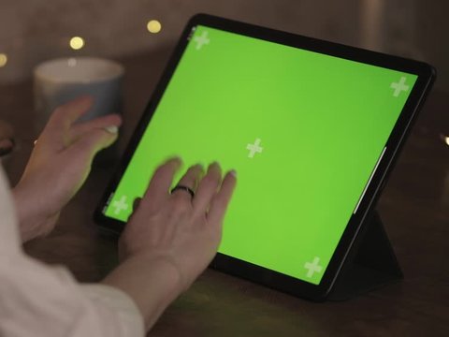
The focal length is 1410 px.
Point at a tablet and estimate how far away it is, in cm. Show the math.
Location: (278, 143)
Opposite edges: (132, 138), (398, 149)
Size in the image = √((398 - 132)² + (149 - 138)²) = 266 px
True size ≈ 24.0 cm
Depth = focal length · true size / size in the image = 1410 · 24.0 / 266 = 127.2 cm
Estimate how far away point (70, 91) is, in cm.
147.7
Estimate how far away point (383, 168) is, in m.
1.22
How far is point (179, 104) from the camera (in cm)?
134.4
